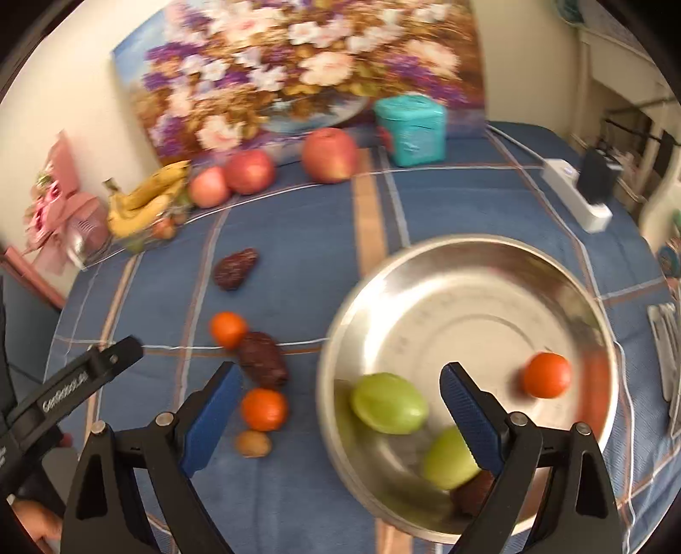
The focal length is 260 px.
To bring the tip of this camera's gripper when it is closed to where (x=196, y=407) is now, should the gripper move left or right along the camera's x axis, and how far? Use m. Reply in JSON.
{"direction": "left", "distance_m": 0.049}

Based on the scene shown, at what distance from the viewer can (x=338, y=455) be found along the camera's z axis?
140 millimetres

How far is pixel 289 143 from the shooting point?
37.0 cm

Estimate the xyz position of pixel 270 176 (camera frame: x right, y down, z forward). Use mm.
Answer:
(-104, -174, 353)

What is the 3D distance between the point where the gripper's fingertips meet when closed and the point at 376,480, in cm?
8.9

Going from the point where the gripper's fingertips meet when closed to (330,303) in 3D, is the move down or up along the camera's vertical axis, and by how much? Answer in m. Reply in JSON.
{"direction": "up", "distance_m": 0.027}

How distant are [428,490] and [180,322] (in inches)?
11.93

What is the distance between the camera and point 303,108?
324 millimetres

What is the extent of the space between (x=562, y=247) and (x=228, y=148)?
497mm

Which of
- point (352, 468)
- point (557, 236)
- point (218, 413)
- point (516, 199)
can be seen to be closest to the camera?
point (218, 413)

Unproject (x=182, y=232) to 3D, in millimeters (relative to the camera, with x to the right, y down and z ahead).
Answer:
(-262, -101, 370)

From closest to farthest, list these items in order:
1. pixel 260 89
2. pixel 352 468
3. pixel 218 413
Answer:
pixel 218 413 → pixel 352 468 → pixel 260 89

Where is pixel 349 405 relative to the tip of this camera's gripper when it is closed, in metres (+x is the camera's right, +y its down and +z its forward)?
(0.006, 0.041, 0.041)

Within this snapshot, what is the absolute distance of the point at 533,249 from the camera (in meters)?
0.18

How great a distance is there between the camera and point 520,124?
1.140ft

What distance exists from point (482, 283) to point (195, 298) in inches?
12.24

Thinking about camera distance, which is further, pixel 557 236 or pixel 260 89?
pixel 260 89

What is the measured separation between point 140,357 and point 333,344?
0.476ft

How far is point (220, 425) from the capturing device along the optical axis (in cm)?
8.0

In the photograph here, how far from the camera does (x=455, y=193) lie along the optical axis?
26.7 centimetres

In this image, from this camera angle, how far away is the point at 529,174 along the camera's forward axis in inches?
10.58

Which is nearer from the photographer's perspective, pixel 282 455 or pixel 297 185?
pixel 282 455

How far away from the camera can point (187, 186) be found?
0.37 m

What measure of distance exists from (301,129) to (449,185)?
0.24 meters

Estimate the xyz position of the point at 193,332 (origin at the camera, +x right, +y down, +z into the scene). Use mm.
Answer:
(-164, 44, 258)

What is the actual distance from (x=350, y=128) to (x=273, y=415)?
0.39 meters

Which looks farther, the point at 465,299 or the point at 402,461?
the point at 465,299
